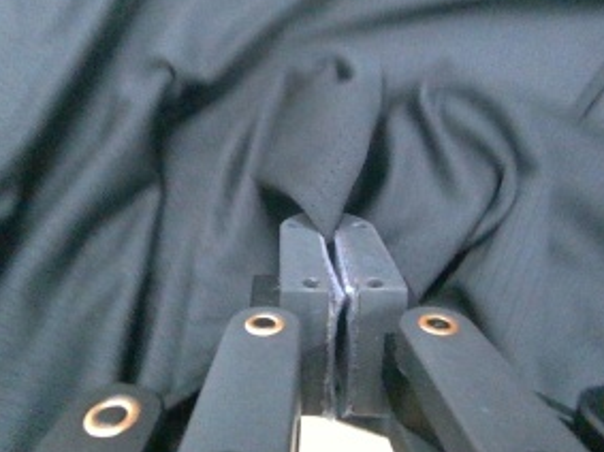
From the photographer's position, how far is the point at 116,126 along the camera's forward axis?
5.68 inches

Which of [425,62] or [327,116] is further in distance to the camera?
[425,62]

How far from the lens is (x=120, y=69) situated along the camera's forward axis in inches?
6.25

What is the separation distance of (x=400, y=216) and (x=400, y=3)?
11.1 centimetres

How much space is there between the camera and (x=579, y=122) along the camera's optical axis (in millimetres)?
148

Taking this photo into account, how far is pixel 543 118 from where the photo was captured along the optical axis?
0.140 meters

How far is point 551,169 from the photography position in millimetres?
136

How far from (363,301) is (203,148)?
0.091m

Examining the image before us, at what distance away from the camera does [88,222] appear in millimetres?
133

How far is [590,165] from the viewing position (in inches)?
5.53

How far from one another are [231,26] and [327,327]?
0.133 metres

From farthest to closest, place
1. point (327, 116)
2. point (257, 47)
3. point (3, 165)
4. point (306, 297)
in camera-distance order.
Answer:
point (257, 47)
point (3, 165)
point (327, 116)
point (306, 297)

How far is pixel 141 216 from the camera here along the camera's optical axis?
13.7 centimetres

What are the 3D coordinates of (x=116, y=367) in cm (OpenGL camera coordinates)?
(-4.7, -3.6, -11.6)

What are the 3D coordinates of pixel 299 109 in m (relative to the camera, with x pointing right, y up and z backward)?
(-0.001, 0.030, -0.119)

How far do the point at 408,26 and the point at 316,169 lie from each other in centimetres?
11.2

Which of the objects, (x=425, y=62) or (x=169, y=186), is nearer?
(x=169, y=186)

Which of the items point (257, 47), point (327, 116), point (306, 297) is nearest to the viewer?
point (306, 297)

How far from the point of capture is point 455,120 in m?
0.134

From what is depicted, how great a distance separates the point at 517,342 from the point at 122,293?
101mm

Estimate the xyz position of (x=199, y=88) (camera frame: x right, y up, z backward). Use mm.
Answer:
(-35, 47, -157)

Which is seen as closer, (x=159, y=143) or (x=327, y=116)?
(x=327, y=116)

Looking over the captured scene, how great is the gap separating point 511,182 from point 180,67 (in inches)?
4.35
